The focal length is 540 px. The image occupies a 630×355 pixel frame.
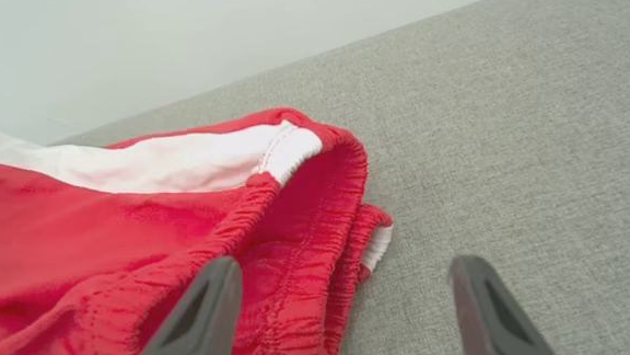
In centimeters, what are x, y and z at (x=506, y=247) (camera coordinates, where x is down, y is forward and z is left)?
(2.5, 19.1, -6.9)

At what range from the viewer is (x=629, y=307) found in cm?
16.1

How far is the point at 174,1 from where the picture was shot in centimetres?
50.4

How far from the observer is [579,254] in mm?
180

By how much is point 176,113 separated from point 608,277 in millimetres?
289

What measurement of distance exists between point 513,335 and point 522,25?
288 mm

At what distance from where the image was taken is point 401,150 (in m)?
0.253

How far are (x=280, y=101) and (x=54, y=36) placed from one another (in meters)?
0.290

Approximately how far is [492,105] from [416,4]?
0.293 m

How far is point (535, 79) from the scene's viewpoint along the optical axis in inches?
10.75

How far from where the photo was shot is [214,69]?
54.1cm

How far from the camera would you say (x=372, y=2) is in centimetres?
52.1

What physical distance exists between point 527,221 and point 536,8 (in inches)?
7.94

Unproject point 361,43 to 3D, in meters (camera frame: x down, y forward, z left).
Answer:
(-0.092, 0.385, -0.033)

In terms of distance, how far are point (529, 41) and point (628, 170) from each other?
4.99 inches

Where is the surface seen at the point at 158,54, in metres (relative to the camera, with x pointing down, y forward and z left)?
(-0.116, 0.529, 0.149)

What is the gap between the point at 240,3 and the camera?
511 millimetres

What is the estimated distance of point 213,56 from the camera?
0.535 metres
